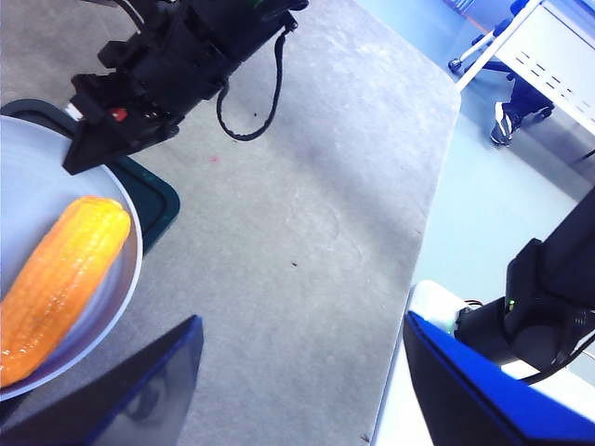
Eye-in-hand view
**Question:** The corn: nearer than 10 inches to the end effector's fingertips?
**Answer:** Yep

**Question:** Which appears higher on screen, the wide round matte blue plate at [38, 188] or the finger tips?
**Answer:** The wide round matte blue plate at [38, 188]

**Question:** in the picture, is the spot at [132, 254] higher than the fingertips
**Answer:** Yep

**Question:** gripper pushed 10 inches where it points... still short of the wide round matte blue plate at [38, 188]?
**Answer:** Nope

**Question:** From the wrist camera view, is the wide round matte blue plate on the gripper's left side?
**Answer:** Yep

